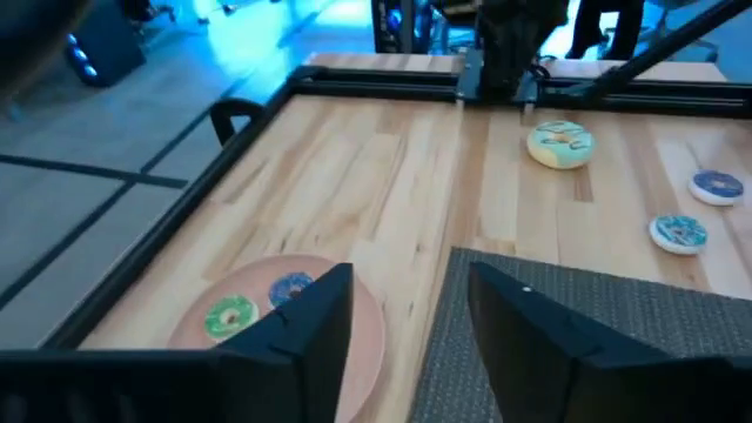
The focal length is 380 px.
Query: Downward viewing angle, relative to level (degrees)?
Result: 44
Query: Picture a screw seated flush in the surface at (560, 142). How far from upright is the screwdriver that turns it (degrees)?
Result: 4
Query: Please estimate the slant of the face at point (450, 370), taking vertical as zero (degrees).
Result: 89
